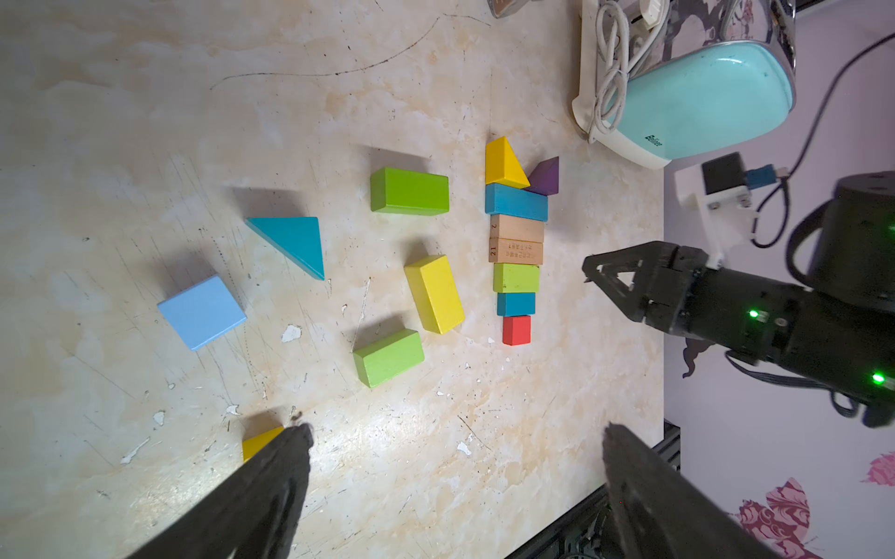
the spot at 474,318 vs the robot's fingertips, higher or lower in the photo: higher
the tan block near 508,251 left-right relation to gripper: right
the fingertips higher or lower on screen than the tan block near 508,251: lower
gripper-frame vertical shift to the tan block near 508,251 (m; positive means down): 0.050
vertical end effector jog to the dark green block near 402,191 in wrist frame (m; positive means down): -0.027
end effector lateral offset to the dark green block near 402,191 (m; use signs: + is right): -0.038
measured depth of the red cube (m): 0.348
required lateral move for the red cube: right
